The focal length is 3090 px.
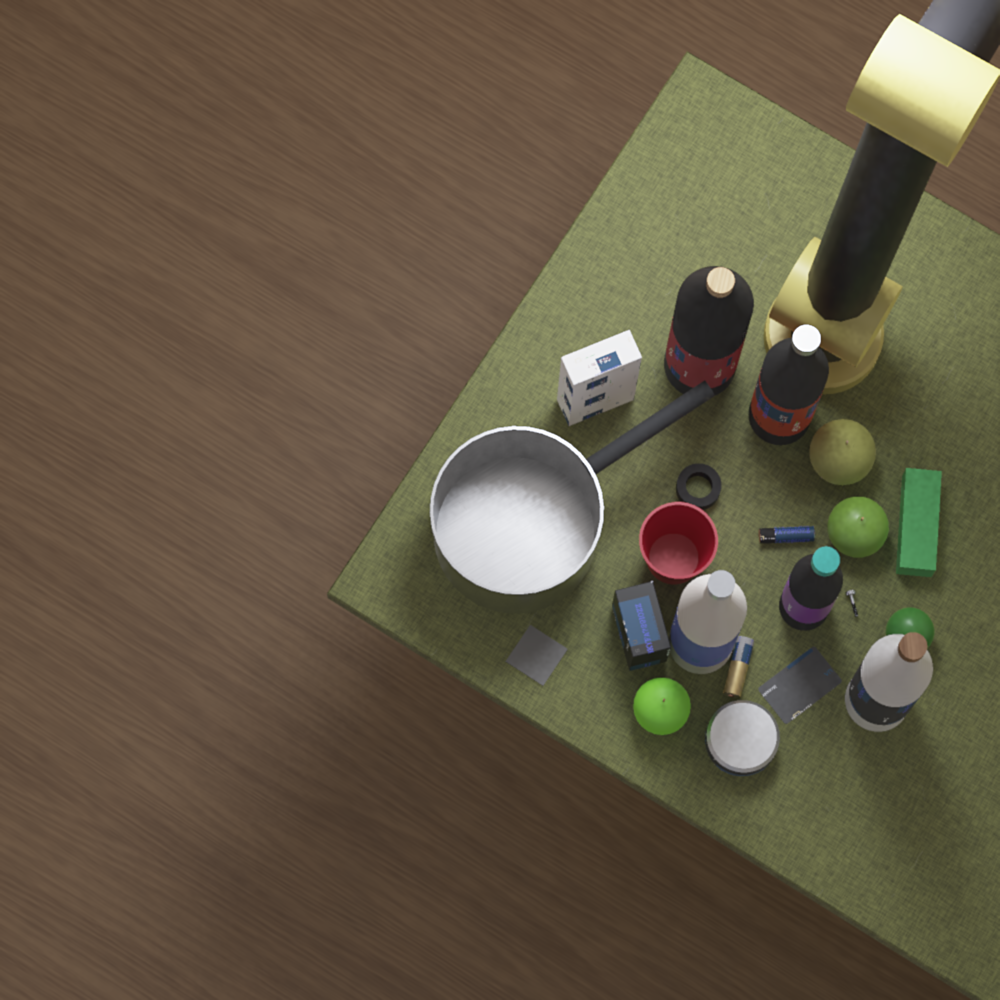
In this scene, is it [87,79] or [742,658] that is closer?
[742,658]

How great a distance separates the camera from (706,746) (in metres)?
3.60

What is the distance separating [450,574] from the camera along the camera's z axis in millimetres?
3618

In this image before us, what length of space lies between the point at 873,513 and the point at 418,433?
93.0cm

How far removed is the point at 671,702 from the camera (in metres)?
3.57

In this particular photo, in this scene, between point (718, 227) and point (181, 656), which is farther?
point (181, 656)

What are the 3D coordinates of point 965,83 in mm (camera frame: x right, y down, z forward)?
(460, -412, 3057)

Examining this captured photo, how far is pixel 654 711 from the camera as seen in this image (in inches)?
140.53

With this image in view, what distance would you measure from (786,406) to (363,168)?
111.4cm

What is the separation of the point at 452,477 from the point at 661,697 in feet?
1.19

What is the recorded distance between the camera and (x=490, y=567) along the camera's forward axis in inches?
144.35

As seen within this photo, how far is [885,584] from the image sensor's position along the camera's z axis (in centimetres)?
367.1

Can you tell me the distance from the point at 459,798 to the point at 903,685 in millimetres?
976

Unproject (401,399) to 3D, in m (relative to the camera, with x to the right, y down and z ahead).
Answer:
(-0.139, -0.142, 4.380)

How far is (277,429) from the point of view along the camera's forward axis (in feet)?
14.32

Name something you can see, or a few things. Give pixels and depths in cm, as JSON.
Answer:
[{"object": "box", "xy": [598, 378], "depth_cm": 357.0}]

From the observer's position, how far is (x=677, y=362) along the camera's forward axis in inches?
143.34
